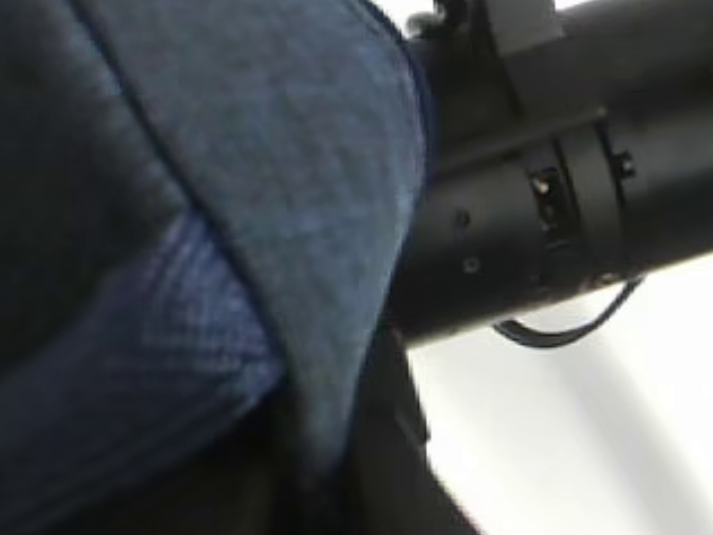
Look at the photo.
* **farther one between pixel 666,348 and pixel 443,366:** pixel 666,348
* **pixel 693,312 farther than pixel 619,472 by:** 8 centimeters
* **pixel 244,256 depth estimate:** 9 centimeters
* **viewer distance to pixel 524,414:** 50 centimeters
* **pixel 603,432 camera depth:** 53 centimeters
